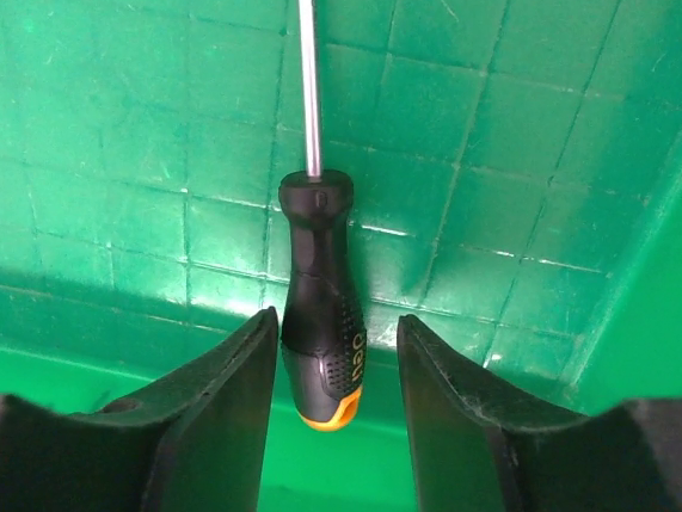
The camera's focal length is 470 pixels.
(1) is there a screwdriver here
Solution: Yep
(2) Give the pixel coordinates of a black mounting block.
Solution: The camera can't see the black mounting block from here.
(3) is the spot at (546, 148) further away than 60 mm from cam
Solution: Yep
(4) Estimate the distance that separates the spot at (376, 183) and the spot at (303, 485). Roughly is fine.
Solution: 105 mm
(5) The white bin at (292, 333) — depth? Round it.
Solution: I don't see any white bin in this image.
